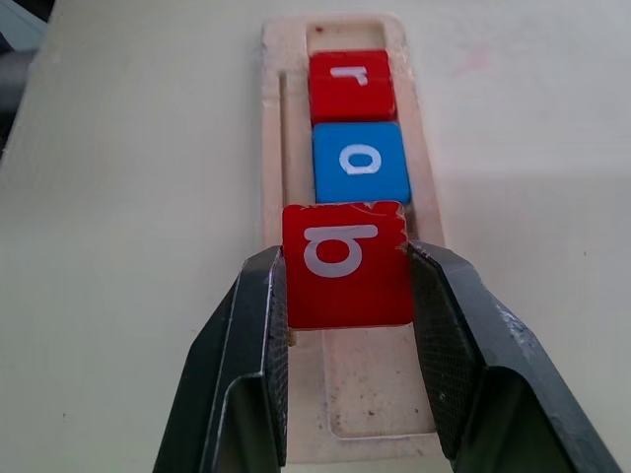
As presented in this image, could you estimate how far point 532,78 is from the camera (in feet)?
0.526

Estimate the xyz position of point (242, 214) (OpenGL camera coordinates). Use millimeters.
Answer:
(-24, 8, -138)

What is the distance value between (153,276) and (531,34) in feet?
0.613

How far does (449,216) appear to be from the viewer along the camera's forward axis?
0.135 m

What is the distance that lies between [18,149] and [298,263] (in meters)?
0.139

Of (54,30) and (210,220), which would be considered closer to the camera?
(210,220)

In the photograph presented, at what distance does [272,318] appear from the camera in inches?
2.77

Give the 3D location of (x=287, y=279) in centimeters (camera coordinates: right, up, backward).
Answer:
(-0.6, -1.1, -10.0)

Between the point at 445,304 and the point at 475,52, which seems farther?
the point at 475,52

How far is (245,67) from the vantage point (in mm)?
166

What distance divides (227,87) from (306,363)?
0.116 meters

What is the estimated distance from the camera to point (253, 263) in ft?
0.305

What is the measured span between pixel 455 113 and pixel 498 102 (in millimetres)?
19

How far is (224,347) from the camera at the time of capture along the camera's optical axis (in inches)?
2.52

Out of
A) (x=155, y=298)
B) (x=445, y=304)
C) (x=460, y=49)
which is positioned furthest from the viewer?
(x=460, y=49)

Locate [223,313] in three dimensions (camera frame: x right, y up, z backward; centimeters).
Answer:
(-1.6, -1.4, -7.0)

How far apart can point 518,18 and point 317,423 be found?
7.45 inches

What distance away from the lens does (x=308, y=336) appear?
120 millimetres

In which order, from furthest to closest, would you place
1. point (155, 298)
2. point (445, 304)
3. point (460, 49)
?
1. point (460, 49)
2. point (155, 298)
3. point (445, 304)

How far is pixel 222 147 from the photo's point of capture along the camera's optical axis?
0.151 m

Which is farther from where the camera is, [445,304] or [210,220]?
[210,220]

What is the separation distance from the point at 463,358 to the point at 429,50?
14.8 centimetres

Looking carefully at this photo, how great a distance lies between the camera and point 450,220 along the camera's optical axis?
0.440ft
